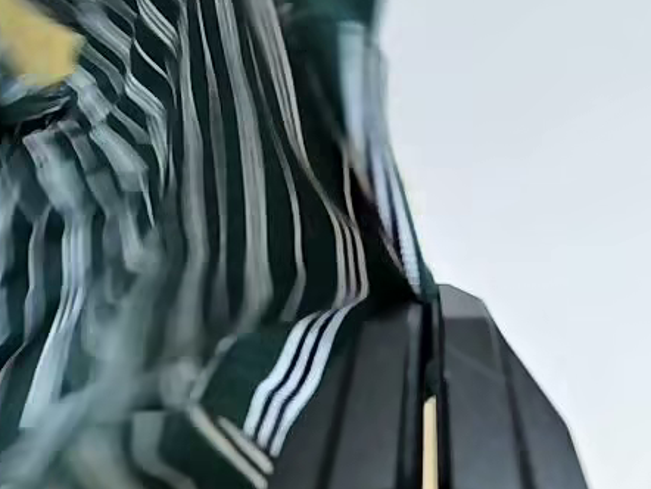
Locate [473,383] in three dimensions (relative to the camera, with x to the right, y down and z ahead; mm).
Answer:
(22, 21, 63)

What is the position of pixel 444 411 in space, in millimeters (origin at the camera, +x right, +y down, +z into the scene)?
(17, 24, 61)

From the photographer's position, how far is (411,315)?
0.080 meters

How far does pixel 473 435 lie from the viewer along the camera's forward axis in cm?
5.7

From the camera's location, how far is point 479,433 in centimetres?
5.7

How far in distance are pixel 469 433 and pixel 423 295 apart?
35 mm

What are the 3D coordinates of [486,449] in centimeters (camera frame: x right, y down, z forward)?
(2.1, 2.7, 5.6)

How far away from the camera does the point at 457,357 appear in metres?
0.067

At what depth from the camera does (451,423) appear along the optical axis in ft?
0.194

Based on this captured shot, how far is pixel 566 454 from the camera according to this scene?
0.182 feet

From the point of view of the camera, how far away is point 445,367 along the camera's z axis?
66 mm

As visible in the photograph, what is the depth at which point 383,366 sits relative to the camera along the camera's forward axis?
6.8 centimetres

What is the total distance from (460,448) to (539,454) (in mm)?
11

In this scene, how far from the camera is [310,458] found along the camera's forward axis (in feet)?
0.196
